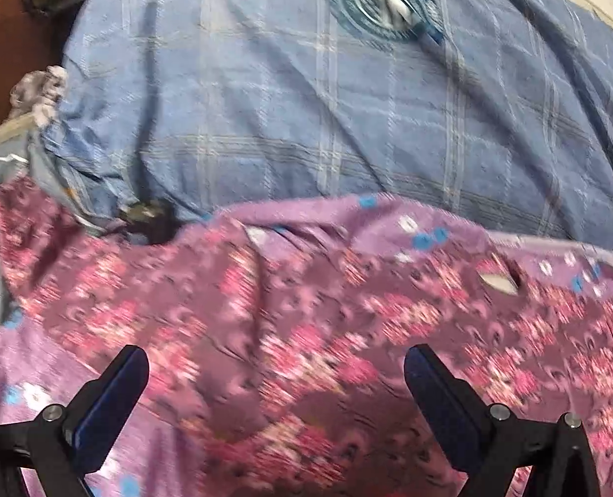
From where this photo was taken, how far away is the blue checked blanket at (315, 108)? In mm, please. It's roughly 309 mm from the lens.
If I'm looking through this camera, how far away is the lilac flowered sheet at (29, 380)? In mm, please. Roughly 154 mm from the viewpoint.
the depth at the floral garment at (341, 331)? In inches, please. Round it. 9 in from the camera.
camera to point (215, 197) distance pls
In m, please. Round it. Looks like 0.35 m.
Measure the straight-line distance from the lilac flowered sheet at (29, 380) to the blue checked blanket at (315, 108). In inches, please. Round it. My estimate is 15 in.
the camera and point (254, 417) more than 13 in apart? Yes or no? No.
